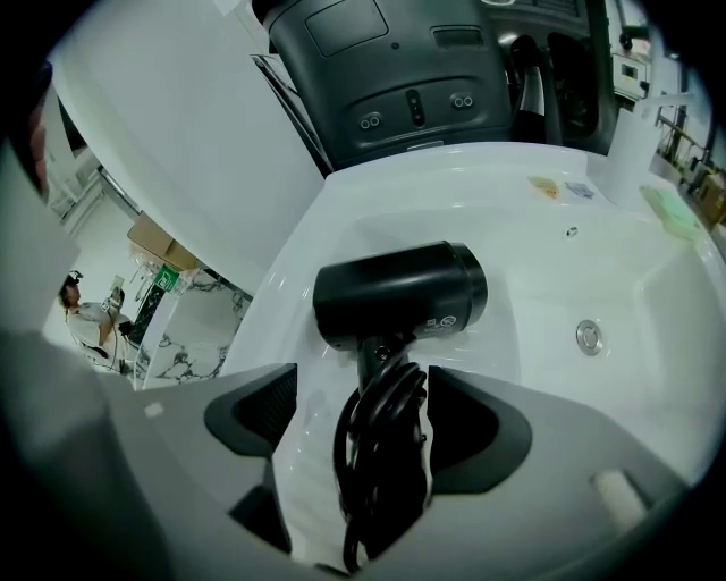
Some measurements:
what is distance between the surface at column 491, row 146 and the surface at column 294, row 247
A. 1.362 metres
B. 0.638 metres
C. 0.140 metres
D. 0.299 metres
D.

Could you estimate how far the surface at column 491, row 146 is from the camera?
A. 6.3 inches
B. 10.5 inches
A.

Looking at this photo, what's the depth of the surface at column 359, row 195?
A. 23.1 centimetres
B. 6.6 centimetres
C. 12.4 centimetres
A.

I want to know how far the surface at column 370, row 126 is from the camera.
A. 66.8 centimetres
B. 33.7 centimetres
B.

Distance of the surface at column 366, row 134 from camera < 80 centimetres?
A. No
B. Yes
B.

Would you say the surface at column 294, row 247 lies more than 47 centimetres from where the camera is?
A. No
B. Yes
A.

